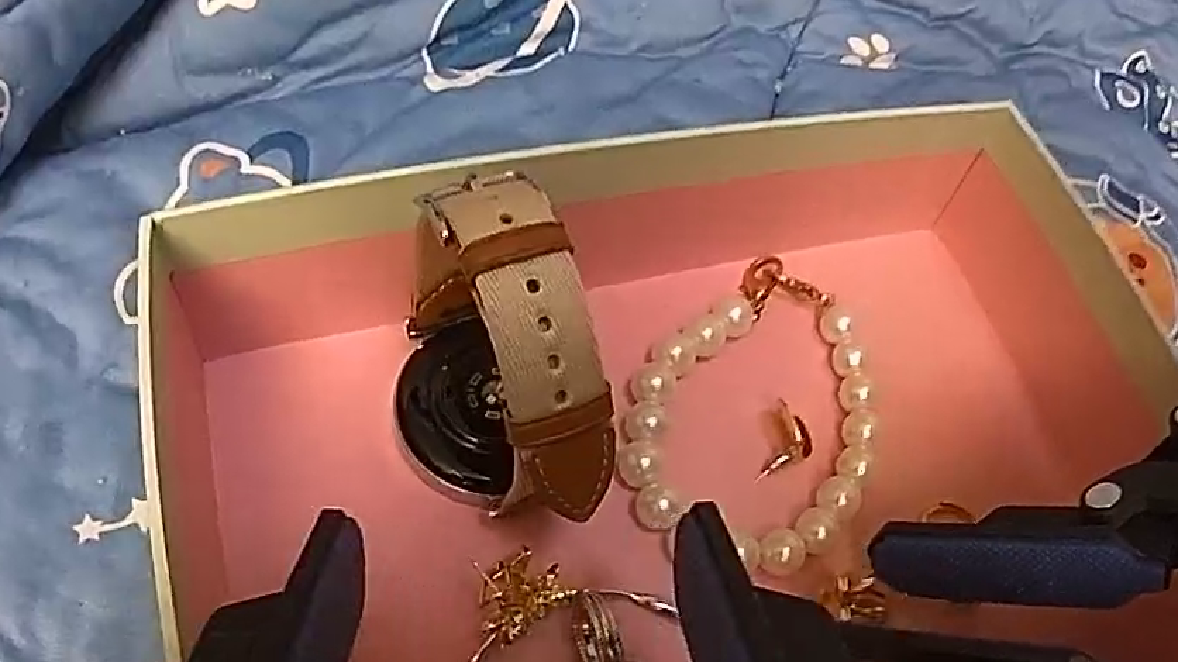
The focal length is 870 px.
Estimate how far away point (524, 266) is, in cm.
13.2
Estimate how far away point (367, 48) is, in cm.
23.0
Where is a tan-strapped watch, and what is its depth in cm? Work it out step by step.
Pixel: (489, 241)
Edge pixels: (462, 182), (547, 504)
Size in pixels = √((547 - 462)² + (504 - 182)²) = 333 px
True size ≈ 5.4 cm
Distance from the camera = focal length · true size / size in pixels = 870 · 5.4 / 333 = 14.1 cm
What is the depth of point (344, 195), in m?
0.15
